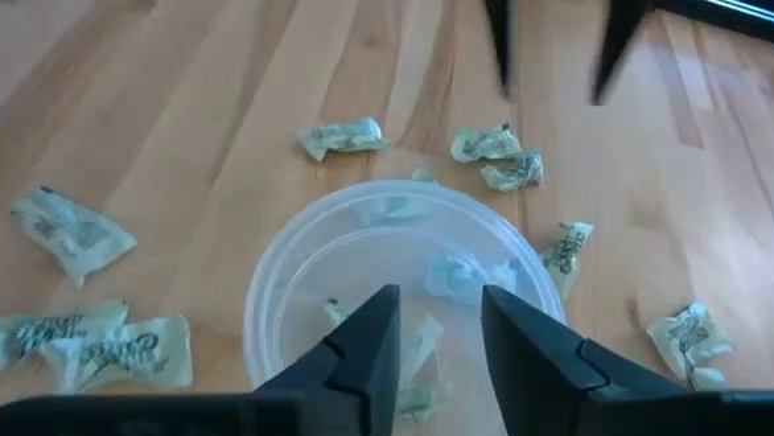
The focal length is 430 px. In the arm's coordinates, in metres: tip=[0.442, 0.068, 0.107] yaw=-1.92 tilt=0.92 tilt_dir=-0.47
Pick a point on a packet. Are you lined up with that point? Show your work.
Packet: pixel (87, 242)
Going straight down, the gripper lands at: (392, 400)
Error right in the image ≈ -0.153 m
Error up in the image ≈ 0.063 m
Image right, in the arm's axes = (cos(yaw), sin(yaw)) = (cos(-1.92), sin(-1.92)) = (-0.342, -0.940)
Image up, in the arm's axes = (-sin(yaw), cos(yaw)) = (0.940, -0.342)
Move = error right · image right + error up · image up = -0.153 · (-0.342, -0.940) + 0.063 · (0.940, -0.342) = (0.112, 0.122) m
New position = tip + move = (0.442, 0.068) + (0.112, 0.122) = (0.554, 0.190) m
Distance to move = √(0.112² + 0.122²) = 0.166 m
Lined up (within 0.02 m)? 0.166 ≥ 0.02, so no
